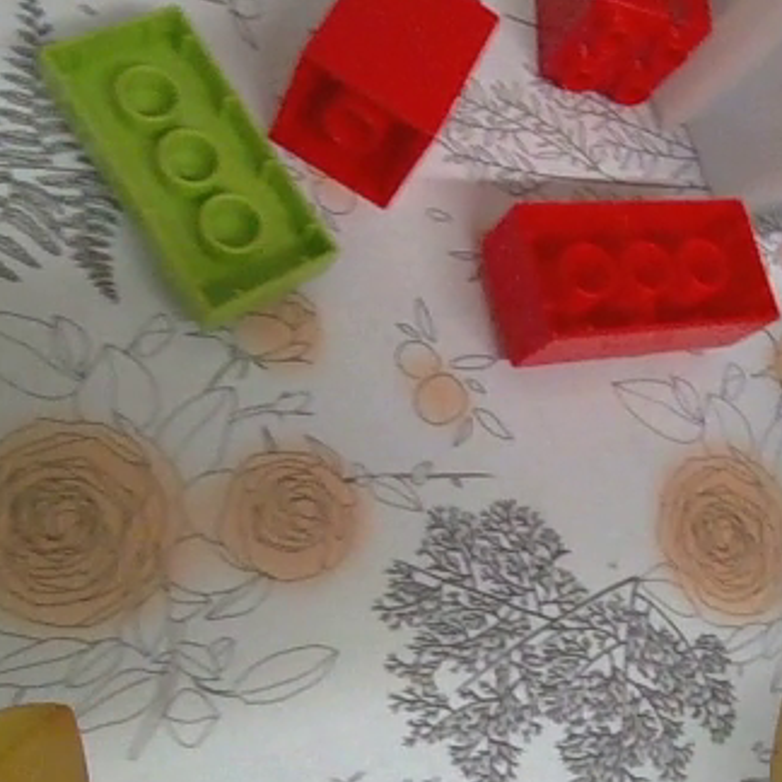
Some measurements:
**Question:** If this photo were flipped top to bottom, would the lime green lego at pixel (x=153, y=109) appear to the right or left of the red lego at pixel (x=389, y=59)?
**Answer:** Left

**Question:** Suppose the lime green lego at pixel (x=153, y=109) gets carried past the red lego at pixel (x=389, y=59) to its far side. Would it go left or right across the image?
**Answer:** Right

